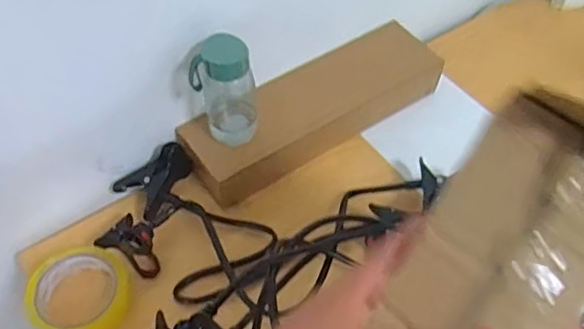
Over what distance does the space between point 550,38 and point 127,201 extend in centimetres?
78.5

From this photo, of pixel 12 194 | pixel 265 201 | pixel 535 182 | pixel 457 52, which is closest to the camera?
pixel 535 182

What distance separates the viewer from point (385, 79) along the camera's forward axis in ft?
2.776

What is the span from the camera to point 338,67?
2.859ft

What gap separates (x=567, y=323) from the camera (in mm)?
343

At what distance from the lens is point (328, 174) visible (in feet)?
2.790

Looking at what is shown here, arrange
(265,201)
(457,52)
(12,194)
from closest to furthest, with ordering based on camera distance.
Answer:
(12,194)
(265,201)
(457,52)

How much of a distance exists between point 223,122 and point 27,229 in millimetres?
298

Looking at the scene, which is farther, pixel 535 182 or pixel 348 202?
pixel 348 202

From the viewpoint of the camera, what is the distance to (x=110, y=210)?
819mm

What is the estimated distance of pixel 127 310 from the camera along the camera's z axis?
2.287 ft

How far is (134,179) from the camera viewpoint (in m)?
0.805

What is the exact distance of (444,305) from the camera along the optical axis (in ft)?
1.126

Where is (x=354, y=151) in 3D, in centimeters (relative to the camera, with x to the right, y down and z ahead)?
(9.5, -2.0, 86.7)

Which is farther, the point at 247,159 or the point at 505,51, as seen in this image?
the point at 505,51

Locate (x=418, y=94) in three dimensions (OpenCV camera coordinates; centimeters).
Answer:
(20.1, -11.2, 90.5)

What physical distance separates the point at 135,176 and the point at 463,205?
1.831 ft

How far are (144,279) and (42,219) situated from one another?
0.166m

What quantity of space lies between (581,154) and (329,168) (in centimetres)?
52.9

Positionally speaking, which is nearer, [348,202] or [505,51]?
[348,202]

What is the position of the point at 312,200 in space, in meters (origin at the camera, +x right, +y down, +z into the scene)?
(0.031, 0.053, 0.838)

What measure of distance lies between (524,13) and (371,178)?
0.488 meters

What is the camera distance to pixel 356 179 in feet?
2.796
